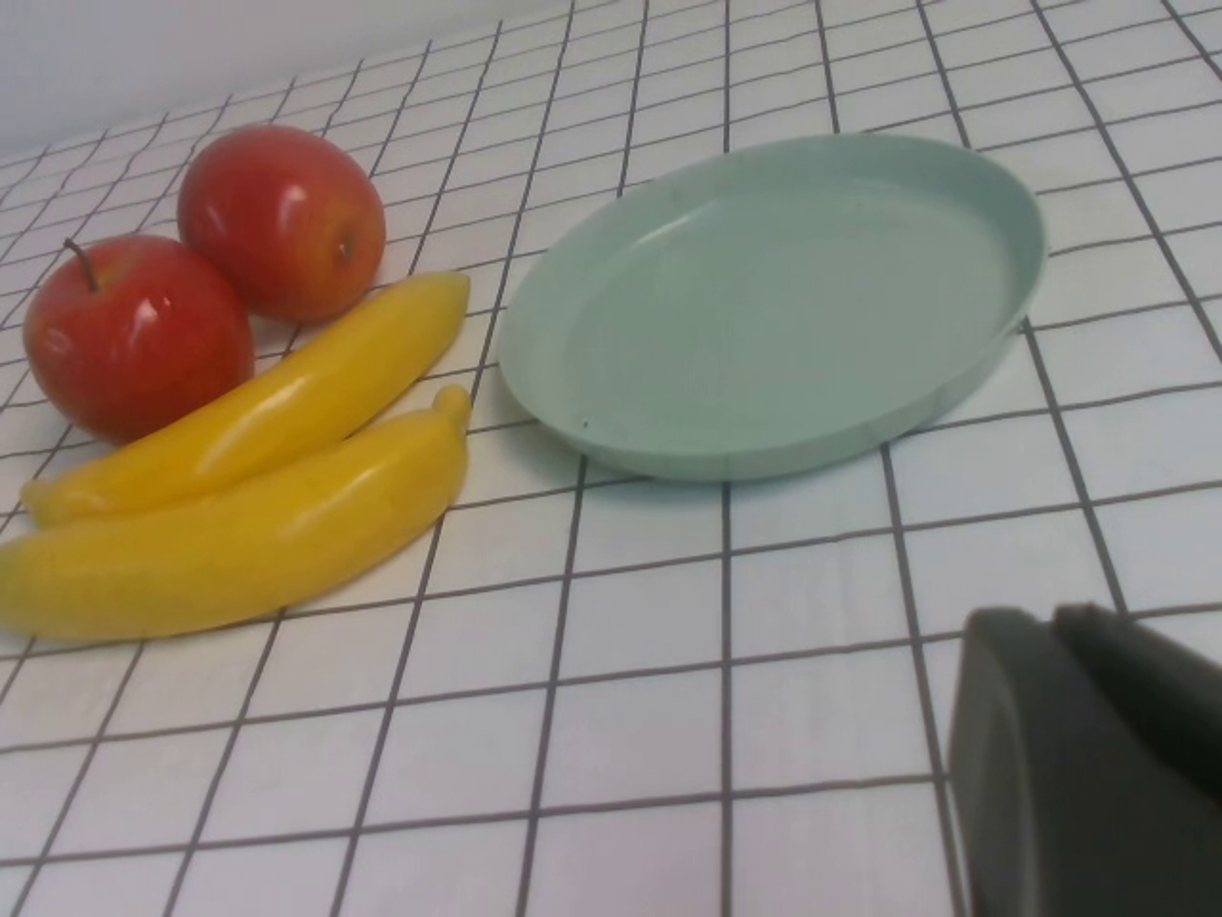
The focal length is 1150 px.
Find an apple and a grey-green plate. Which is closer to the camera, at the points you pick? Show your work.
Apple: pixel (277, 205), depth ≈ 45.6 cm
Grey-green plate: pixel (774, 306), depth ≈ 40.9 cm
Comparison: 40.9 < 45.6
Closer to the camera: grey-green plate
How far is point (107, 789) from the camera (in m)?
0.340
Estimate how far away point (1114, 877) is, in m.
0.068
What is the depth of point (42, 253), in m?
0.661
